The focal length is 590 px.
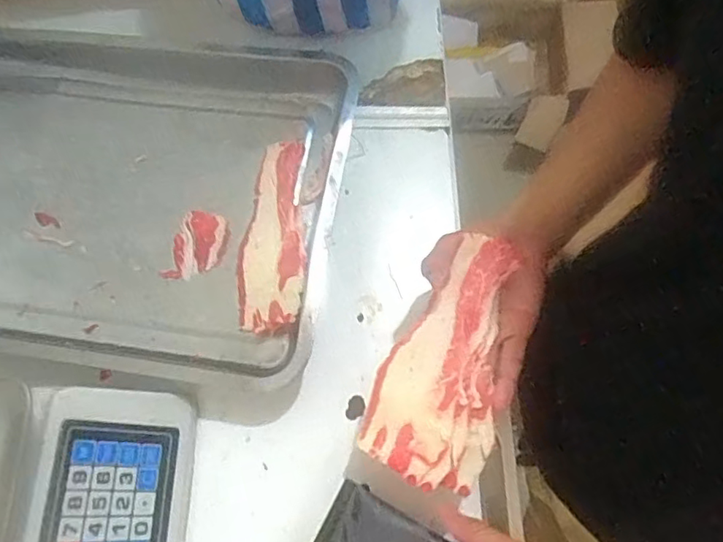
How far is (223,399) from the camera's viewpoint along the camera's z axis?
1.640 feet

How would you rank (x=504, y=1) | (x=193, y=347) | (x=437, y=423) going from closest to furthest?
(x=437, y=423), (x=193, y=347), (x=504, y=1)

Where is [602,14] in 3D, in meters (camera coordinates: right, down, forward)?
(0.677, -0.722, 1.653)

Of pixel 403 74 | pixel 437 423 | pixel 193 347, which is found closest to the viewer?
pixel 437 423

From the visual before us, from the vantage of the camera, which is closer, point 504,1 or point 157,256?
point 157,256

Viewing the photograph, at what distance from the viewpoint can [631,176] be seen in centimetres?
50.4

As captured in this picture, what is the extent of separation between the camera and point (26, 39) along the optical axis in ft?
2.077

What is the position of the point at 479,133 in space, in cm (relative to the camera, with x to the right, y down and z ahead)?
(33.0, -38.5, 164.6)

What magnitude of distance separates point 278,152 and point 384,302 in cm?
18.6

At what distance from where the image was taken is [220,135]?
2.041ft

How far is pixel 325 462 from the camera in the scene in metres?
0.500

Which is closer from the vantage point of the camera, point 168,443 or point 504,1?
point 168,443

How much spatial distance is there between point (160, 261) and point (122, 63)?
0.225 m

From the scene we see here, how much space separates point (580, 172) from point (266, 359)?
0.316 metres

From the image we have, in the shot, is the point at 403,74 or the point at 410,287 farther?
the point at 403,74

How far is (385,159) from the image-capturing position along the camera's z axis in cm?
60.2

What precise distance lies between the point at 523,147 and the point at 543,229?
1257 mm

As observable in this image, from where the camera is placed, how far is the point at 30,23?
745 millimetres

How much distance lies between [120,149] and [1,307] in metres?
0.194

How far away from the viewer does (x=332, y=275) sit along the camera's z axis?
54.4 cm

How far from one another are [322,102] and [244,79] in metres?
0.085

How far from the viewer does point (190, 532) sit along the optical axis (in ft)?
1.558

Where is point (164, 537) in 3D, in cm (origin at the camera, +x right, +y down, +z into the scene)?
(-15.5, 21.0, 46.4)
